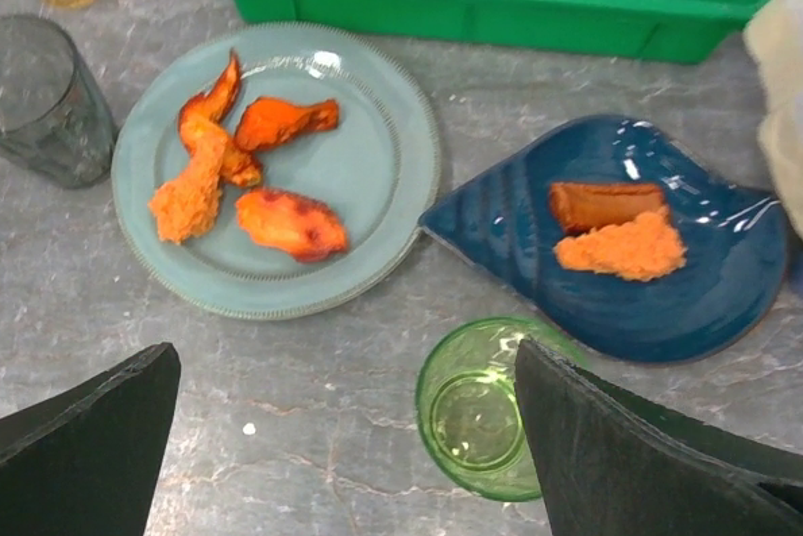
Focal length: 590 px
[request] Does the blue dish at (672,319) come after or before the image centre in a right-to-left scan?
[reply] before
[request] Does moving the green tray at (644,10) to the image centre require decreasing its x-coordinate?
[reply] yes
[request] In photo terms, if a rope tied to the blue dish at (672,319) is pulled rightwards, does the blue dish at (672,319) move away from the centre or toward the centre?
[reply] away from the centre
